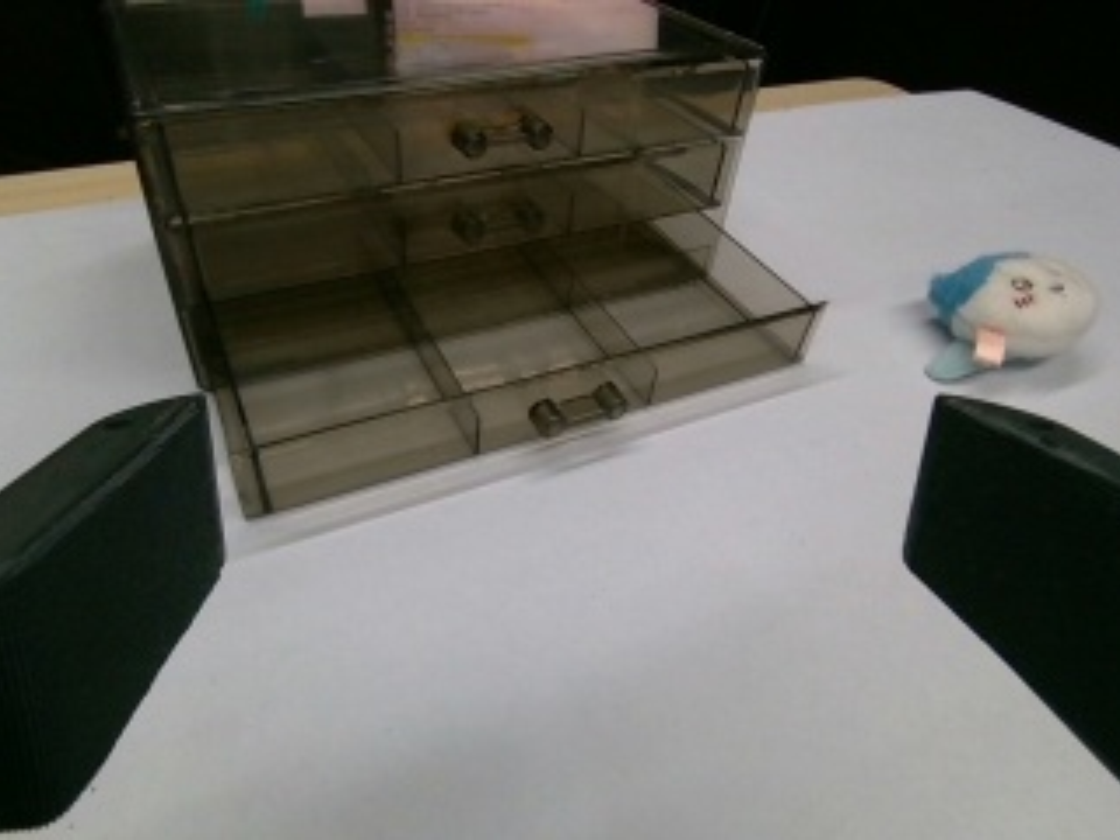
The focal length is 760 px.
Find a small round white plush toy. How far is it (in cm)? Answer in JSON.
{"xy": [1016, 302], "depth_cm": 31.1}
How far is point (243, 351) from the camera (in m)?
0.293
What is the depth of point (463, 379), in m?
0.294
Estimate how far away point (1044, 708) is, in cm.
20.8
